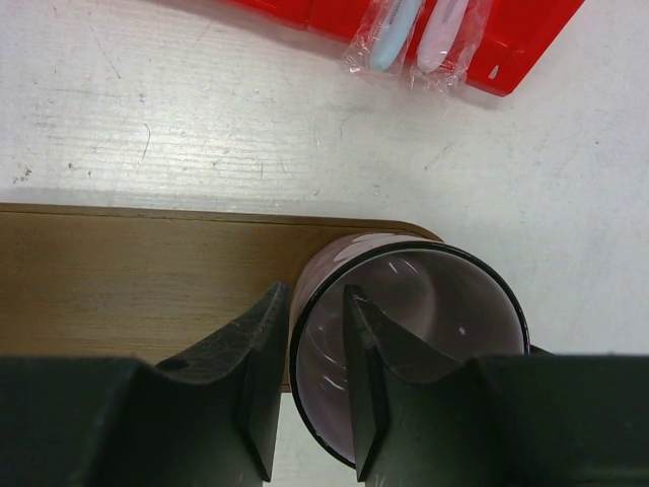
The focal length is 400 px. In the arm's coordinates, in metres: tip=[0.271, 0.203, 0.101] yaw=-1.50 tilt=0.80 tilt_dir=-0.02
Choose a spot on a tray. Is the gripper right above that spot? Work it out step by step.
Tray: pixel (99, 281)
Spot straight below the gripper: (314, 292)
Gap right in the image ~ -0.108 m
Gap up in the image ~ -0.007 m, after correcting for the viewing angle (in raw pixels, the point is above the landing spot)
Image right, in the arm's axes = (cos(yaw), sin(yaw)) = (cos(-1.50), sin(-1.50)) = (0.071, -0.997)
Image up, in the arm's axes = (-sin(yaw), cos(yaw)) = (0.997, 0.071)
Move = gap right * image right + gap up * image up = -0.108 * (0.071, -0.997) + (-0.007) * (0.997, 0.071) = (-0.015, 0.107) m
Target = tip + move = (0.271, 0.203) + (-0.015, 0.107) = (0.256, 0.310) m
Length of the move = sqrt((-0.015)**2 + 0.107**2) = 0.108 m
Lined up (within 0.02 m)? 0.108 >= 0.02, so no
